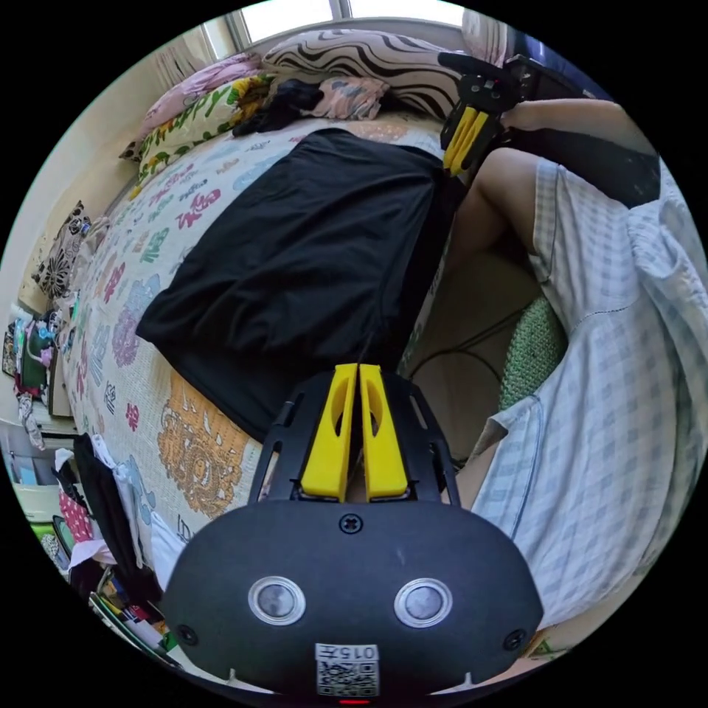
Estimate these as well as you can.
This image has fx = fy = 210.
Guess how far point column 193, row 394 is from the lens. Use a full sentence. The distance from the camera to point column 193, row 394 is 0.25 m.
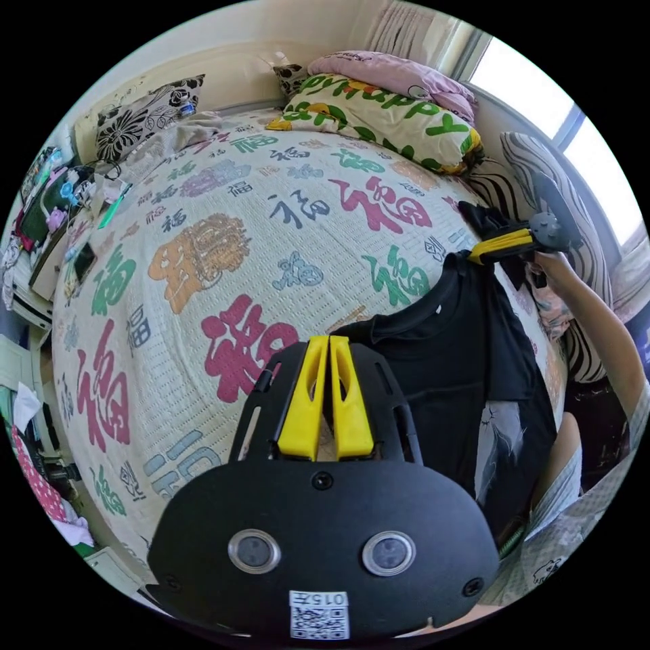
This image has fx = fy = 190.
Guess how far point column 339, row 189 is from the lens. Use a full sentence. The distance from the camera to point column 339, row 189 is 0.39 m.
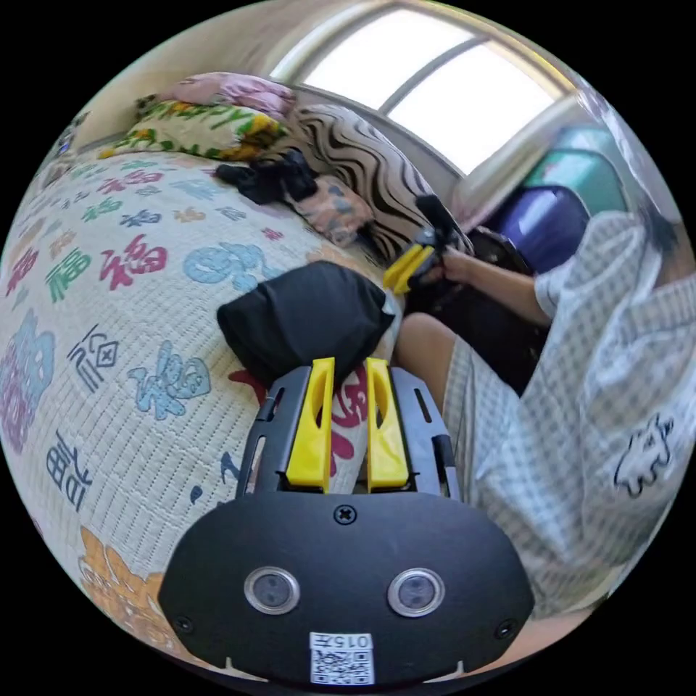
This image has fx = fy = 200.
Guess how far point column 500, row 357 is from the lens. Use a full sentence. The distance from the camera to point column 500, row 357 is 0.79 m.
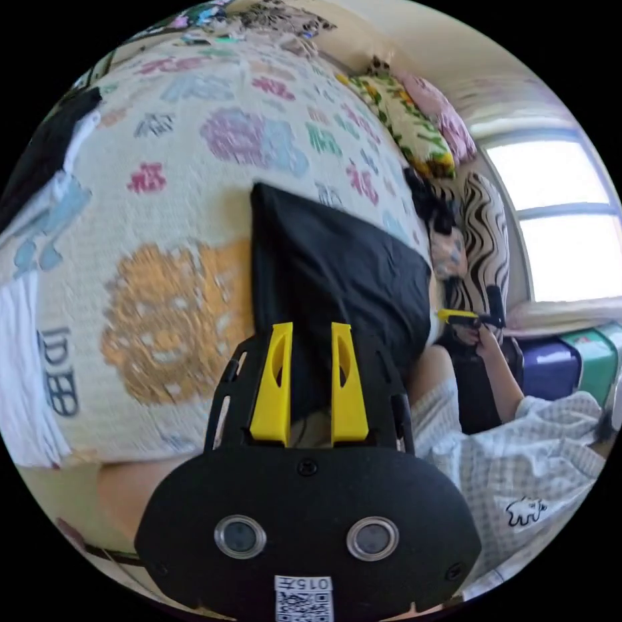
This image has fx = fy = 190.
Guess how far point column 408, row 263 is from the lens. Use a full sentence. The distance from the camera to point column 408, row 263 is 0.49 m.
